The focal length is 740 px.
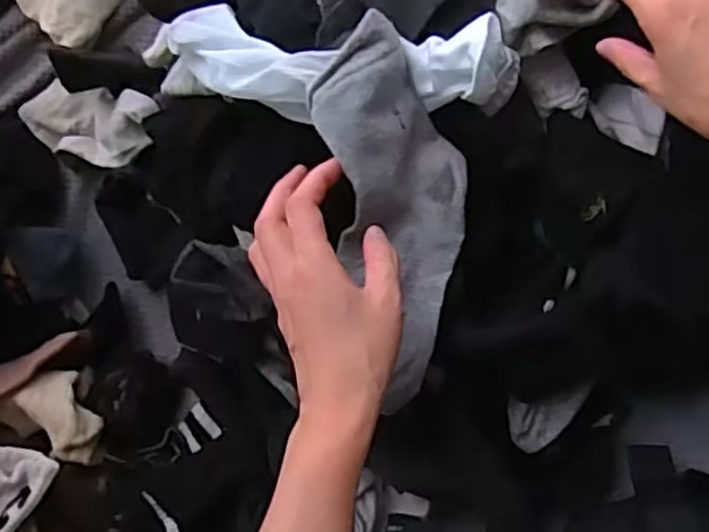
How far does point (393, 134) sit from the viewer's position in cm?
45.3

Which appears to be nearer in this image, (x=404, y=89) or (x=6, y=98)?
(x=404, y=89)

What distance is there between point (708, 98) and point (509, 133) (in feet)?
0.562

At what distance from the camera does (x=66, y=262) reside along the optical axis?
688 millimetres

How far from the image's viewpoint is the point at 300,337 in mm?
408

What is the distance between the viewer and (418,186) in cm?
48.4

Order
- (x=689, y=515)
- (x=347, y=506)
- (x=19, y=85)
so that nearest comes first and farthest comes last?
1. (x=347, y=506)
2. (x=689, y=515)
3. (x=19, y=85)

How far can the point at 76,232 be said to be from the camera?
69.8 cm

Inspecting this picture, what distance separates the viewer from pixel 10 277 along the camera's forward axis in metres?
0.651

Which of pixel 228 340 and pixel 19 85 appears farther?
pixel 19 85

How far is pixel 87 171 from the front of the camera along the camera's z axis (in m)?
0.700

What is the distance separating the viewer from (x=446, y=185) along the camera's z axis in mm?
489

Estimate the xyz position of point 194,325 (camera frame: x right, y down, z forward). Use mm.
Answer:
(-123, 46, 587)

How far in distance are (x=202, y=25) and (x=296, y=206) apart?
0.615 ft

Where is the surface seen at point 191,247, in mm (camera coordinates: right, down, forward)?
(-111, -13, 519)

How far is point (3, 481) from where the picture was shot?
0.590 m

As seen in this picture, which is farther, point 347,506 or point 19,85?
point 19,85

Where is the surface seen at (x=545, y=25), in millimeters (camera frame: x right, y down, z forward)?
(125, -157, 470)

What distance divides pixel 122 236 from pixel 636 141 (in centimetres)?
43.3

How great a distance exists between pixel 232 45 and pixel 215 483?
1.241 feet

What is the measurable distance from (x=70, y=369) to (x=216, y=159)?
24.1 centimetres

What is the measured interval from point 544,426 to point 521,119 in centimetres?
22.2

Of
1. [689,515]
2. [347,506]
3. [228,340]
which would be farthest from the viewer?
[228,340]
